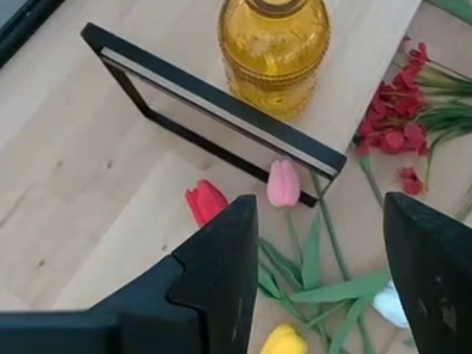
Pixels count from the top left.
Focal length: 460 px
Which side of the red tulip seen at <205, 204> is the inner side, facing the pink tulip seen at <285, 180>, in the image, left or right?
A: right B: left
A
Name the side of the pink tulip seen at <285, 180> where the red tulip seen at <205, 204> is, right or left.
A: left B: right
A
